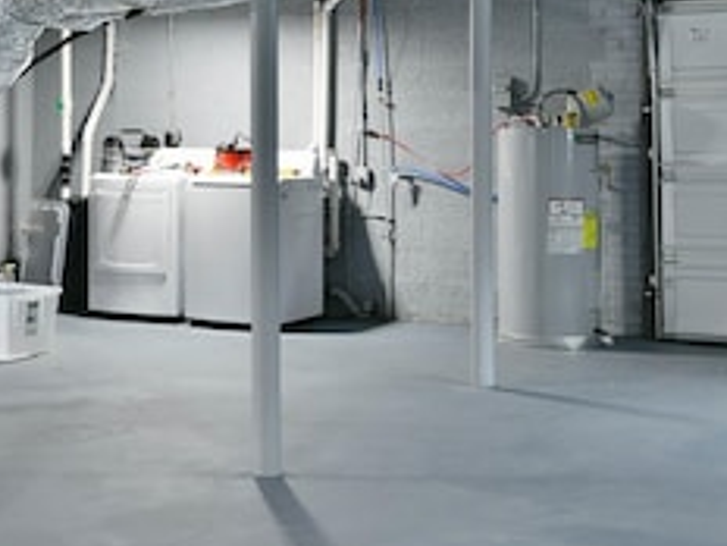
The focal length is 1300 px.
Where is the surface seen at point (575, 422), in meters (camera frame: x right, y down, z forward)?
(0.84, 0.58, 5.14)

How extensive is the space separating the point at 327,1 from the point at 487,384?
10.8 ft

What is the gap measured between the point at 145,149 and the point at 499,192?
2767mm

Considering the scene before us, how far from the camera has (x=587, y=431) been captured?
4.97m

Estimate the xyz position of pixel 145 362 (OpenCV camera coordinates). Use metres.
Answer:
(-1.11, 0.45, 6.76)

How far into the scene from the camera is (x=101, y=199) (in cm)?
852

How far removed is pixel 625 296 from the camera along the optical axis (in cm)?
759

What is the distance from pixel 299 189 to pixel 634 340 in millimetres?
2200

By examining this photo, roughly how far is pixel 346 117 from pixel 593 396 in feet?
11.0

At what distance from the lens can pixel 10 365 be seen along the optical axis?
6.72 meters

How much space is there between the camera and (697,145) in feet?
23.7

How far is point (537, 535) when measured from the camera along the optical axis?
3.65 m

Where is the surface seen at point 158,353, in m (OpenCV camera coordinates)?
(-1.10, 0.42, 7.07)

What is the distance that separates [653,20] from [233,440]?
3817mm

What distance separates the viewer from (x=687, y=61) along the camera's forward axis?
7.24m

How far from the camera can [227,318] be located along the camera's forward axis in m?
8.01

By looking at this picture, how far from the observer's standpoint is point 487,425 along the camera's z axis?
201 inches

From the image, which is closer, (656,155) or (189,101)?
(656,155)

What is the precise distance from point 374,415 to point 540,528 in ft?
5.47
